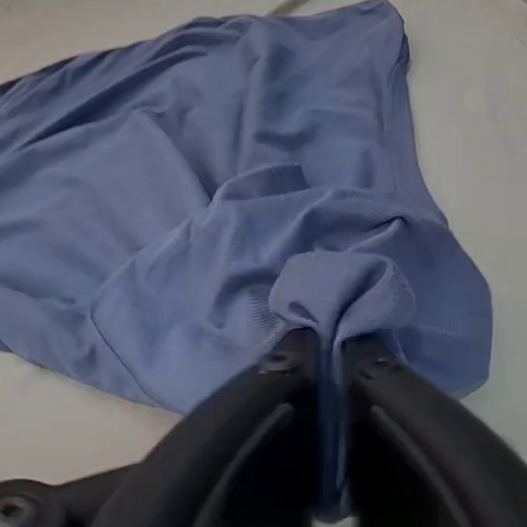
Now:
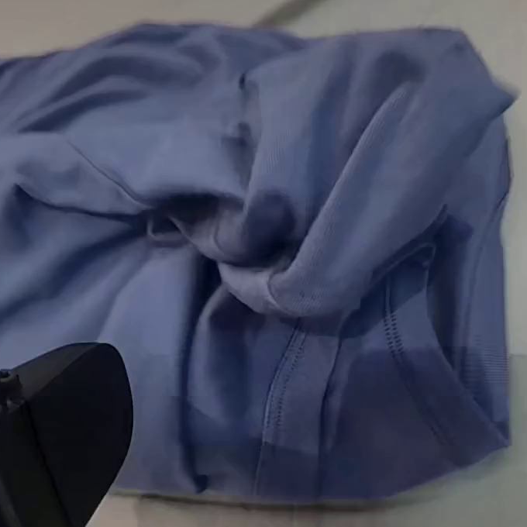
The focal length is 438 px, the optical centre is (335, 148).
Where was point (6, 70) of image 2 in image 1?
[107, 54]
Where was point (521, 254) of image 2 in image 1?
[419, 85]
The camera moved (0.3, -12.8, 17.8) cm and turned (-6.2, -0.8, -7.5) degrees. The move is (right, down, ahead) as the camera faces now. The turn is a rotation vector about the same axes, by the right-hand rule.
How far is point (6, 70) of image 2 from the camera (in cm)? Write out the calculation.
In image 1: (107, 54)
Lens distortion: too large to triangulate
Estimated depth ≈ 25.3 cm
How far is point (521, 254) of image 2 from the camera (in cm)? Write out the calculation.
In image 1: (419, 85)
Lens distortion: too large to triangulate
Estimated depth ≈ 17.7 cm
